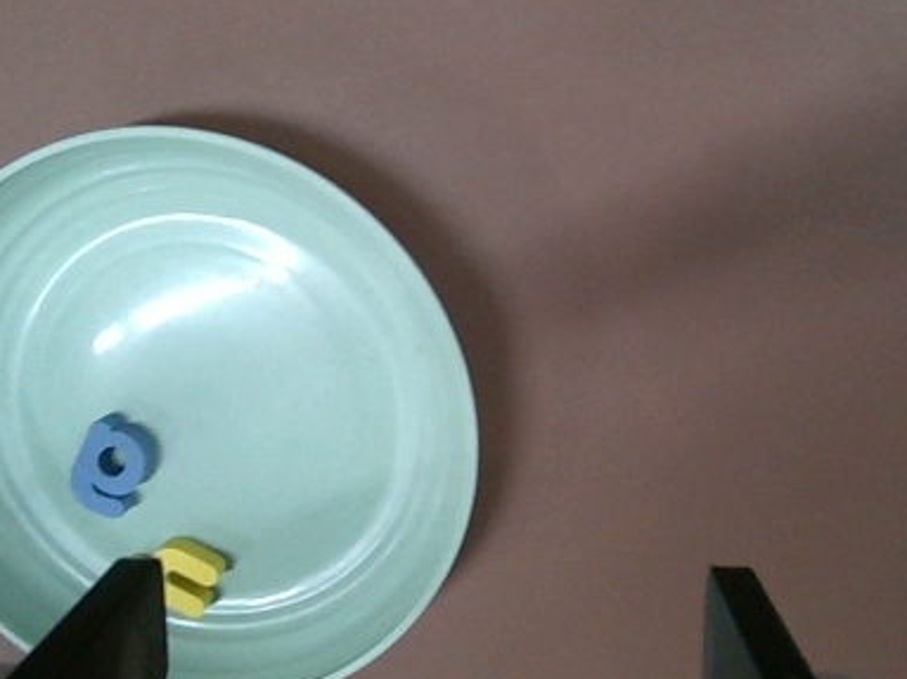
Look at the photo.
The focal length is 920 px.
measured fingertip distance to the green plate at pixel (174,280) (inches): 7
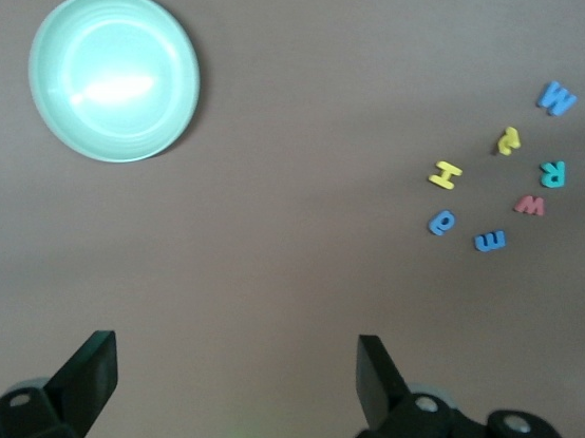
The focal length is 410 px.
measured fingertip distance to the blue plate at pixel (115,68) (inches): 17
